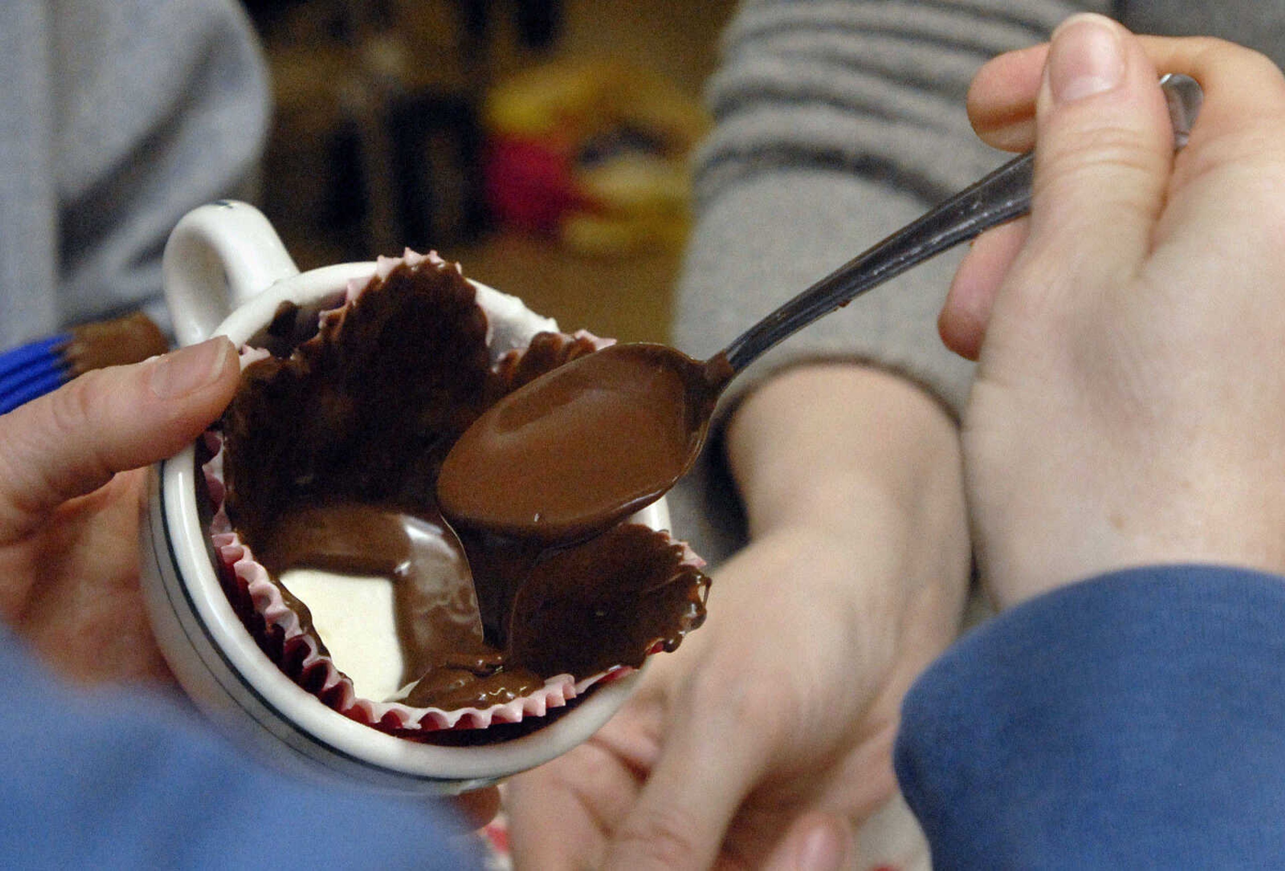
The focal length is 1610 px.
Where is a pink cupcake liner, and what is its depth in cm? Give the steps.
Location: (287, 623)
Endpoints: (333, 708), (487, 299)
Span in the image = √((487 - 333)² + (708 - 299)²) = 437 px
True span ≈ 7.1 cm
Depth = focal length × true span / span in the image = 1610 × 7.1 / 437 = 26.2 cm
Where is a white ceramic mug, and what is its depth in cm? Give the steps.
Location: (188, 582)
Endpoints: (193, 212), (383, 788)
Span in the image = √((383 - 193)² + (788 - 212)²) = 607 px
True span ≈ 9.9 cm
Depth = focal length × true span / span in the image = 1610 × 9.9 / 607 = 26.3 cm
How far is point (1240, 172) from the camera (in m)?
0.265
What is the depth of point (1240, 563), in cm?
25.3
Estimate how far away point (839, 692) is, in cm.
37.3
